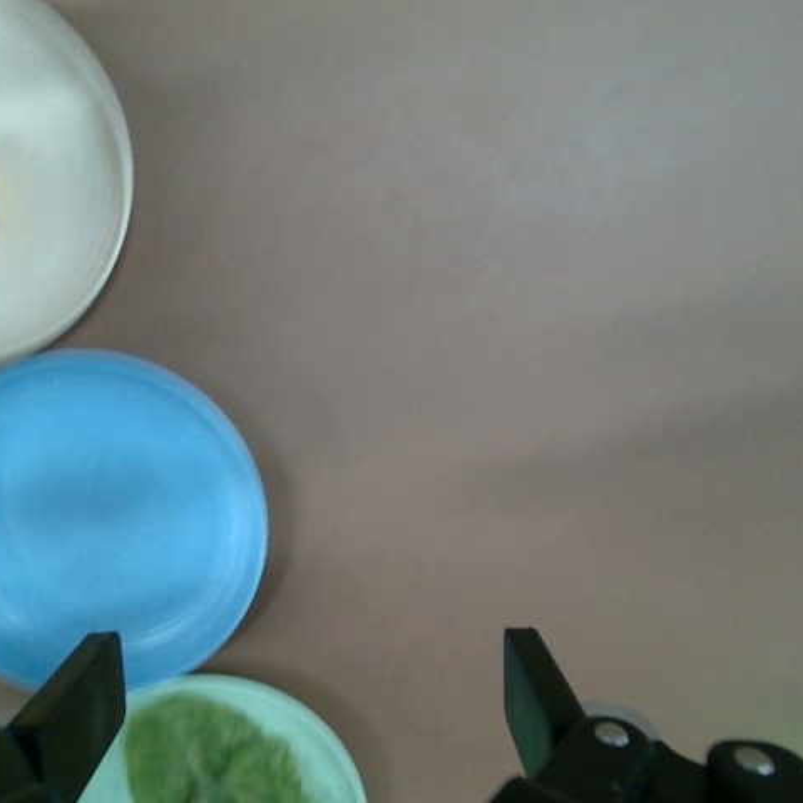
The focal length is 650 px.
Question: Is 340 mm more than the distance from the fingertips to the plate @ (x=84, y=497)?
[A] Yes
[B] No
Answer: [A] Yes

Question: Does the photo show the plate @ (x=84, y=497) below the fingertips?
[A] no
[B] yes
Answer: [A] no

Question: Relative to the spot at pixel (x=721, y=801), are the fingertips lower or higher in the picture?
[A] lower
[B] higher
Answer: [B] higher

